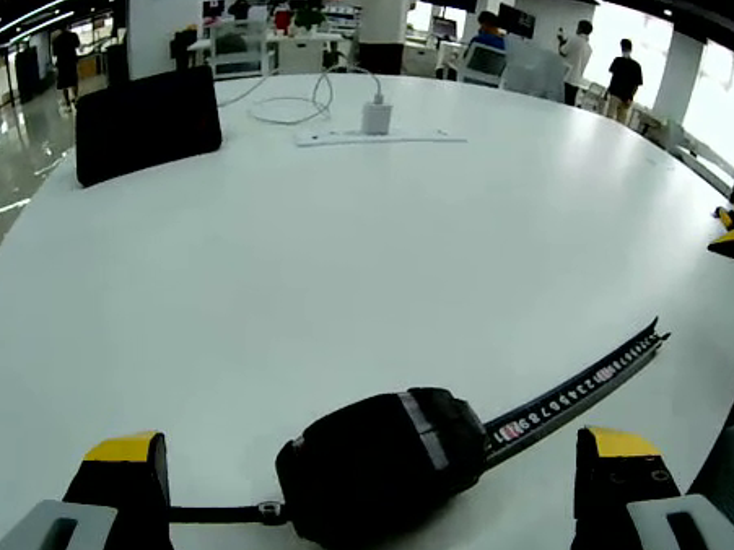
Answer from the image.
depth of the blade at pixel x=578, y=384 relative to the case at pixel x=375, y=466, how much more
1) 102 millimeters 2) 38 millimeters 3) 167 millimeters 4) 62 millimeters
1
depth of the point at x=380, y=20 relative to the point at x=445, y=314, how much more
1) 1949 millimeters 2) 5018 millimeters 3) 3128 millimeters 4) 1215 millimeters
1
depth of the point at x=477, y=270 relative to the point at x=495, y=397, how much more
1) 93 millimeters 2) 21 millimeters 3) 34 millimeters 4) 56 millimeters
1
